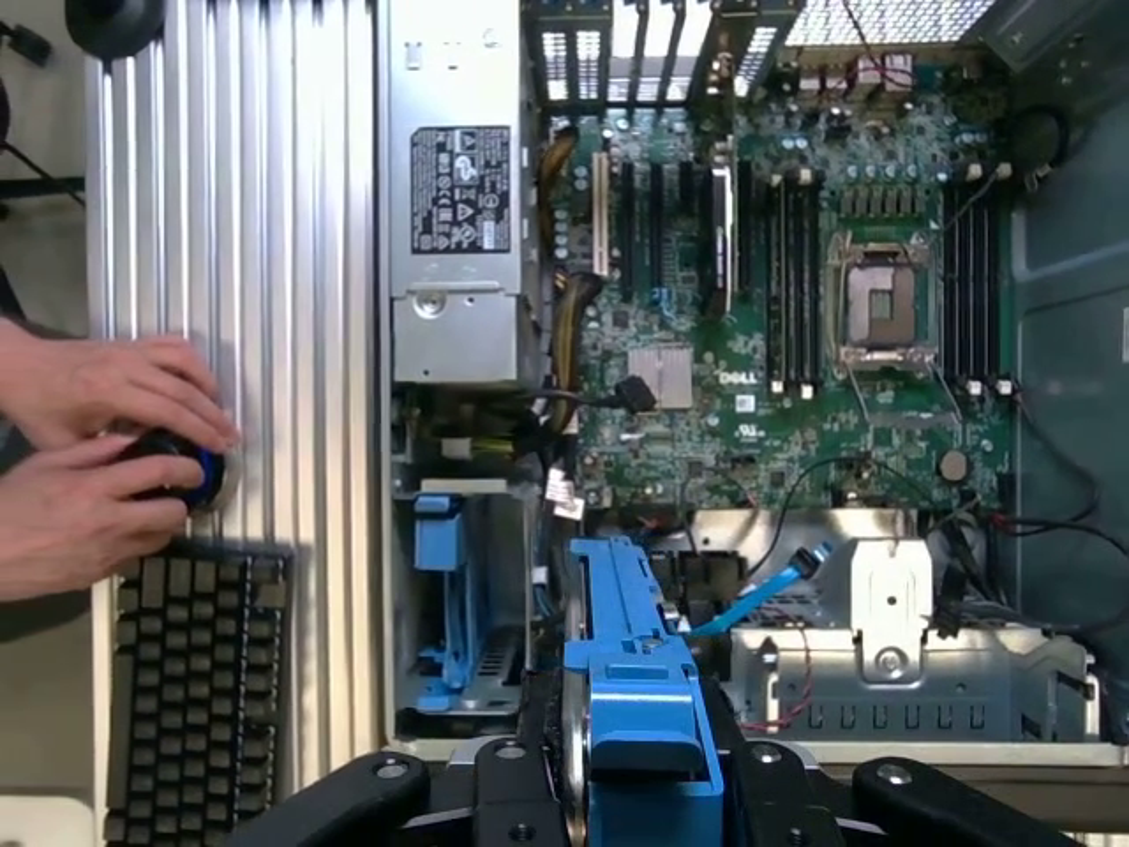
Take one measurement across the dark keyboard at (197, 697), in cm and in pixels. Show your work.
Real size ~ 12.2 cm
Edges: (114, 693), (279, 702)
Size in the image = sqrt((279 - 114)**2 + (702 - 693)**2) = 165 px
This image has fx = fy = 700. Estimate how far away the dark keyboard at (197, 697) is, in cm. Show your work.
Depth = focal length * real size / size in the image = 700 * 12.2 / 165 = 51.8 cm
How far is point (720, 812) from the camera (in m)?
0.094
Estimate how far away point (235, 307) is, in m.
0.529
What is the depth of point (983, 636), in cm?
41.0
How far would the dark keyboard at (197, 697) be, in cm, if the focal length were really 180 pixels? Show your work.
Depth = focal length * real size / size in the image = 180 * 12.2 / 165 = 13.3 cm
